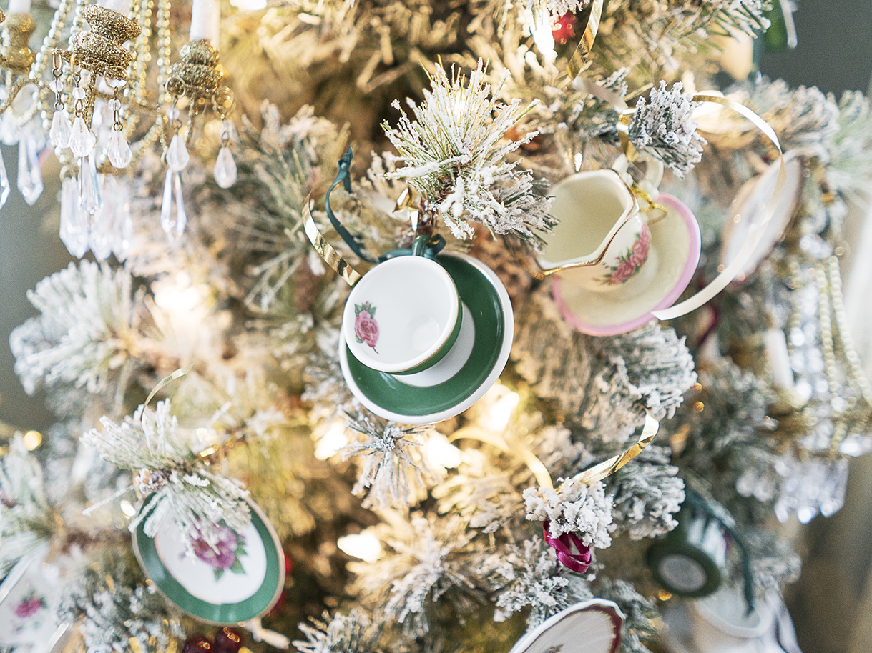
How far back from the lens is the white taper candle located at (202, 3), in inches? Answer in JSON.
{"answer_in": 11.7}
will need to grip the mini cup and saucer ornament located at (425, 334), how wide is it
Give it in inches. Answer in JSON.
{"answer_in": 3.1}
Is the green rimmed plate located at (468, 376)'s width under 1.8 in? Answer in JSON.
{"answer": false}
